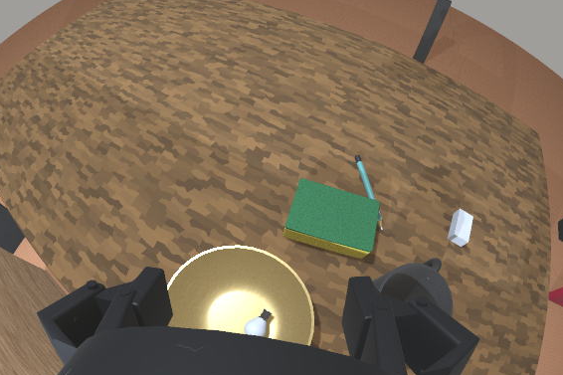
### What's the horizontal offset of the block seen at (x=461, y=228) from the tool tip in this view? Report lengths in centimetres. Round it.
28 centimetres to the right

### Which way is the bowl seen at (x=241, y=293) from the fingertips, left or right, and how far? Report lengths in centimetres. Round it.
4 centimetres to the left

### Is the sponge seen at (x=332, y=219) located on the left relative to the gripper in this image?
no

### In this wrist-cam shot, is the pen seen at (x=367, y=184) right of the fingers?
yes

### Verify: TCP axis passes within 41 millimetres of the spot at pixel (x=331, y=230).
no

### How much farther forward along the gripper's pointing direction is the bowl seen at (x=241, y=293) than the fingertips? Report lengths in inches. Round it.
7 inches

